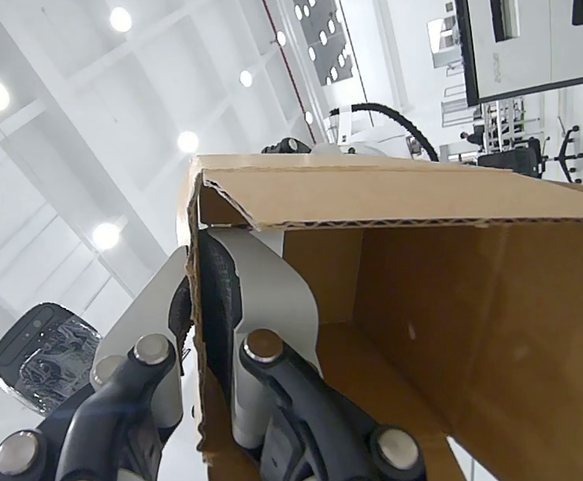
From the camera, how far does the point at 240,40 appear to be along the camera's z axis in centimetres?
642.5

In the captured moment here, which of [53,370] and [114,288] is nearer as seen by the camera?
[53,370]

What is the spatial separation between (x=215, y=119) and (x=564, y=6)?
546.2 cm

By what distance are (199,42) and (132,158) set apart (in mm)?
2323

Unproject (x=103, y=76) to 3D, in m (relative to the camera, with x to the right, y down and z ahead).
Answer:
(-2.227, -1.920, 4.192)

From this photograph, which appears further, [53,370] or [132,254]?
[132,254]

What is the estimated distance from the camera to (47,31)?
367.9cm

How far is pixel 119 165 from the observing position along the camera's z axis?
405.5cm

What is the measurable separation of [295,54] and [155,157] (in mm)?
4476

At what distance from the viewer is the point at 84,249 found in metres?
3.779

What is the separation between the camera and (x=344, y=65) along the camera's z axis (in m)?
8.237

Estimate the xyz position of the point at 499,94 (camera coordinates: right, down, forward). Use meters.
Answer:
(0.450, -0.318, 0.896)

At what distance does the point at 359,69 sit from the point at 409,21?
1.231 meters

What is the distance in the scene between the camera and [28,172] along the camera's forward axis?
3538 millimetres

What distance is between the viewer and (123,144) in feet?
14.163

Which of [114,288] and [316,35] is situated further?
[316,35]

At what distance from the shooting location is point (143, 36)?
470.3 centimetres

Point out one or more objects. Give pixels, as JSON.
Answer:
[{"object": "carton", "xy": [490, 326]}]
